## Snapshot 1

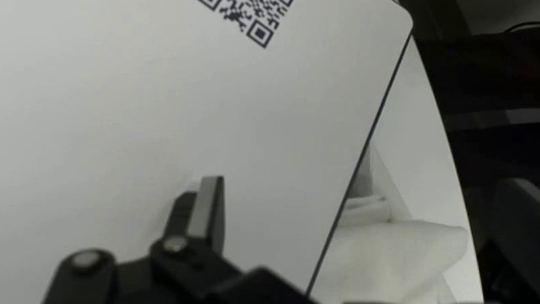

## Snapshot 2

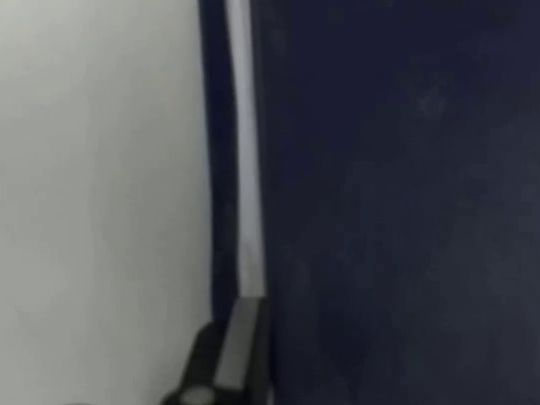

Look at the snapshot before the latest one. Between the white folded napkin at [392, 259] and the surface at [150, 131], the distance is 11.1 cm.
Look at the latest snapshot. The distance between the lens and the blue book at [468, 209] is 17.7 cm.
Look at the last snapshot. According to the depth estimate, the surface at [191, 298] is 17.5 cm from the camera.
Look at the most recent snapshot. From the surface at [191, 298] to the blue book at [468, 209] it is 7.0 cm.
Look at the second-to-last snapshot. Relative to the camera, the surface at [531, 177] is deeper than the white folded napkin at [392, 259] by 106.7 cm.
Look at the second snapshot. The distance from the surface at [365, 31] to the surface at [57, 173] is 7.7 cm.
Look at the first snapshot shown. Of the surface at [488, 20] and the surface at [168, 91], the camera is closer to the surface at [168, 91].
